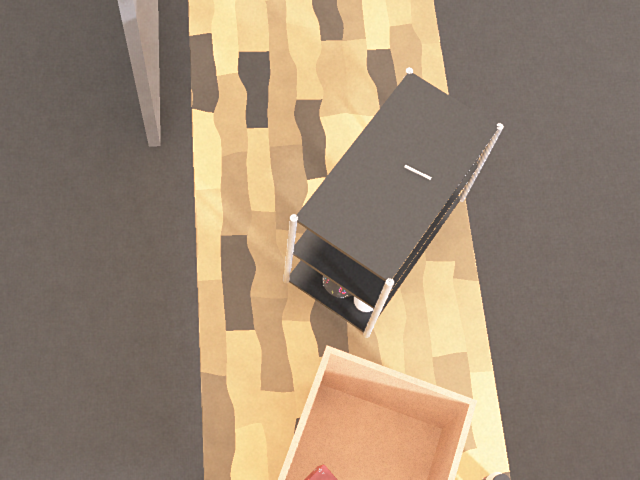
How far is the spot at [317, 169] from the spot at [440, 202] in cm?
41 centimeters
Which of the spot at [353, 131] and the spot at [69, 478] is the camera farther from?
the spot at [69, 478]
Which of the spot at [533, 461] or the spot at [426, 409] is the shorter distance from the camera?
the spot at [426, 409]
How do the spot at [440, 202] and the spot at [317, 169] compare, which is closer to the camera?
the spot at [440, 202]
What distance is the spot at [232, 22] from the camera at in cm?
193 centimeters
